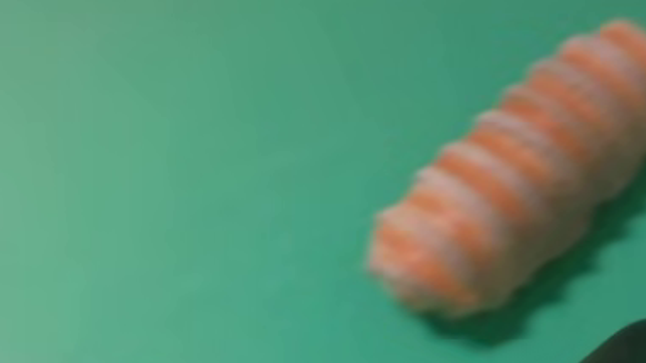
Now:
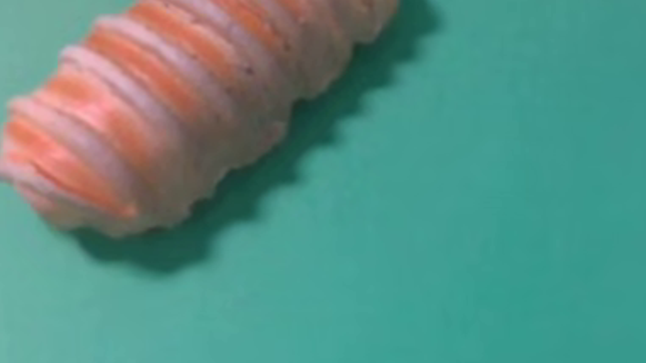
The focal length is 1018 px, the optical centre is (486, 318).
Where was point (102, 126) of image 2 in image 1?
[450, 231]
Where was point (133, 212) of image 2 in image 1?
[471, 298]
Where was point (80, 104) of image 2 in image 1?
[434, 214]
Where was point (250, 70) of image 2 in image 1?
[562, 181]
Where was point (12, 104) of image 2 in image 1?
[381, 216]
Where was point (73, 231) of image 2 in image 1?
[423, 314]
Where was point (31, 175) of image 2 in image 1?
[398, 271]
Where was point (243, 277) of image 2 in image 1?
[554, 350]
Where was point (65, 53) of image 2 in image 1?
[418, 174]
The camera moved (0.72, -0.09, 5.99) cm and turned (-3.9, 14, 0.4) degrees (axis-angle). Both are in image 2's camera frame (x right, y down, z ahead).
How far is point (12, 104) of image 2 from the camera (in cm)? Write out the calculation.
Same point in image 1: (381, 216)
Lens distortion: too large to triangulate
Depth by eye ≈ 30.7 cm
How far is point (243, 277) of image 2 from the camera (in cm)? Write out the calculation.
Same point in image 1: (554, 350)
Lens distortion: small
Without the rotation = (554, 350) rotated by (3.9, -14, -0.4) degrees = (303, 281)
Disparity in x = 303 − 243 = 60 px
Pixels from centre = 303 − 486 = -183 px
Depth = (focal length × move right − pixels from centre × move ahead) / disparity = (1018 × 0.72 − (-183) × 5.99) / 60 = (732.96 − (-1096.17)) / 60 = 1829.13 / 60 = 30.5 cm
